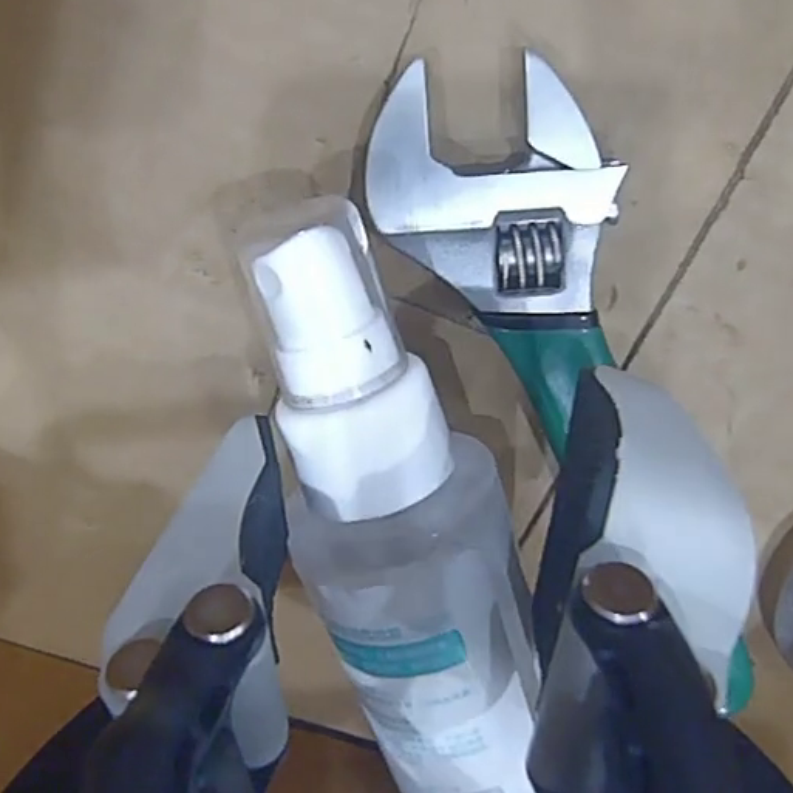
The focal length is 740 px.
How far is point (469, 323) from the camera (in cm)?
15.8
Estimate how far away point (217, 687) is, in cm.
8.0
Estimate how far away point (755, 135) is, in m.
0.140
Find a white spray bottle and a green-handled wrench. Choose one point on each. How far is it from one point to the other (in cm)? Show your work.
White spray bottle: pixel (401, 538), depth ≈ 12.1 cm
Green-handled wrench: pixel (510, 232), depth ≈ 13.9 cm
Offset across the image ≈ 5.8 cm
Depth offset = 13.9 − 12.1 = 1.8 cm
Distance = √(offset across the image² + depth offset²) = √(5.8² + 1.8²) = 6.1 cm
